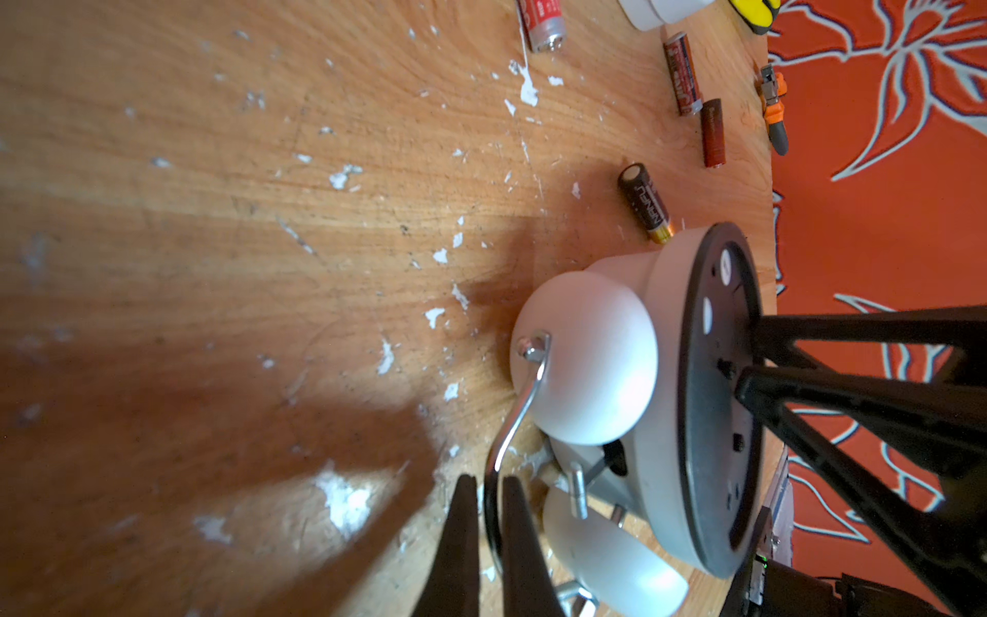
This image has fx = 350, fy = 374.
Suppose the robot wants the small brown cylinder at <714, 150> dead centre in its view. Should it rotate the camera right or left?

Right.

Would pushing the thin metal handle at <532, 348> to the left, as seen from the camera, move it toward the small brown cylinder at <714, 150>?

No.

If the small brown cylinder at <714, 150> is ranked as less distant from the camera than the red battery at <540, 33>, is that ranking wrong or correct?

Wrong.

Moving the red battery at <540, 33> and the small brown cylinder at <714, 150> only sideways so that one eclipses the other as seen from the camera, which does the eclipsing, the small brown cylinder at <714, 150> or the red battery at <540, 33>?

The red battery.

